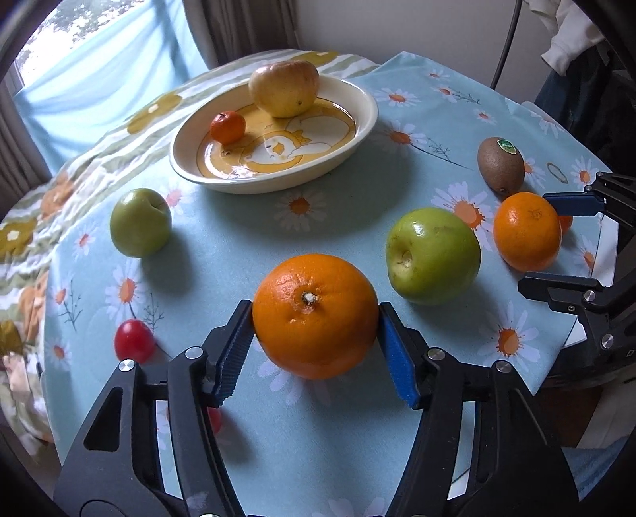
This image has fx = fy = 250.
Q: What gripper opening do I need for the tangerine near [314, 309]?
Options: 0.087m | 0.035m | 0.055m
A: 0.055m
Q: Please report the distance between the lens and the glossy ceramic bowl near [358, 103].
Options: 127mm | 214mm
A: 214mm
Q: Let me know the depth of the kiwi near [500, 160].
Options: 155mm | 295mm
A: 155mm
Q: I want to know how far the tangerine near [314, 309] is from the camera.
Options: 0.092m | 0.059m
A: 0.092m
